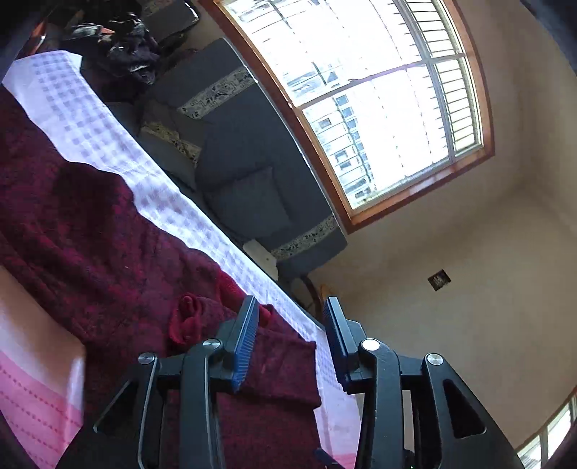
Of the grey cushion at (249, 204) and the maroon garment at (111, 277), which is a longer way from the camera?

The grey cushion

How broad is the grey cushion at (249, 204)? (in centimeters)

Roughly 32 cm

